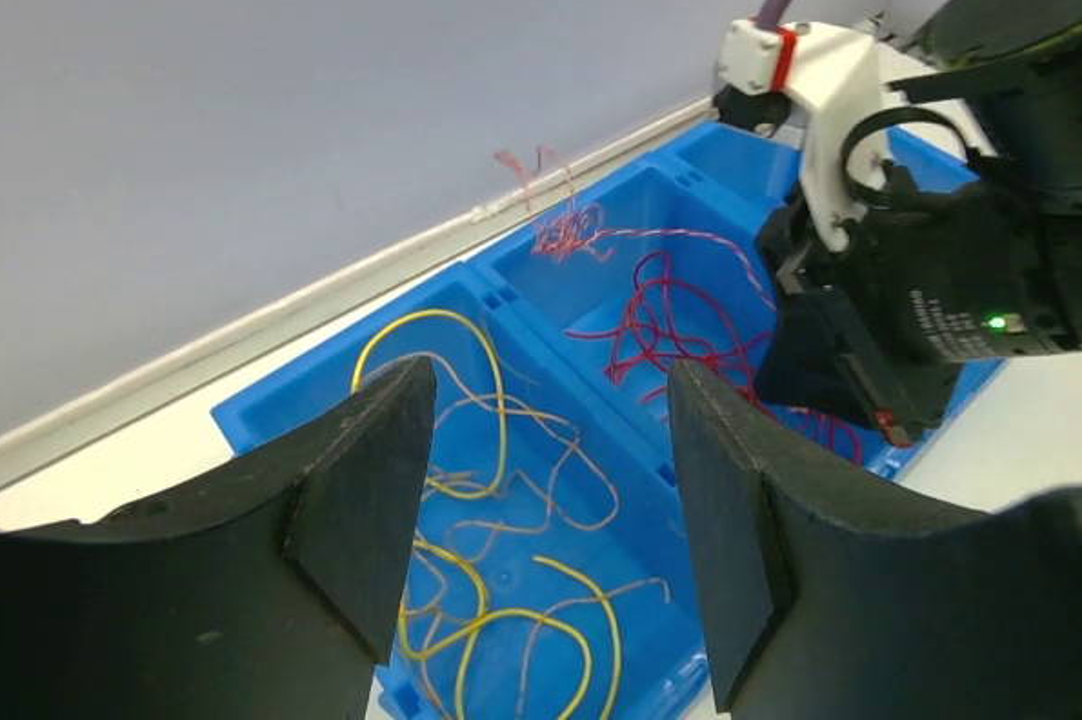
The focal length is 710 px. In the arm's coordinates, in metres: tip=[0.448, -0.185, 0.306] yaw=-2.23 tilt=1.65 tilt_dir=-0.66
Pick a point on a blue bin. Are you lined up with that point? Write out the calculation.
Blue bin: pixel (639, 546)
Spot straight below the gripper: (570, 713)
Gap right in the image ≈ 0.037 m
Gap up in the image ≈ 0.076 m
Image right, in the arm's axes = (cos(yaw), sin(yaw)) = (cos(-2.23), sin(-2.23)) = (-0.612, -0.790)
Image up, in the arm's axes = (-sin(yaw), cos(yaw)) = (0.790, -0.612)
Move = gap right × image right + gap up × image up = 0.037 × (-0.612, -0.790) + 0.076 × (0.790, -0.612) = (0.037, -0.076) m
Target = tip + move = (0.448, -0.185) + (0.037, -0.076) = (0.485, -0.261) m
Length of the move = √(0.037² + (-0.076)²) = 0.085 m
Lined up (within 0.02 m)? 0.085 ≥ 0.02, so no
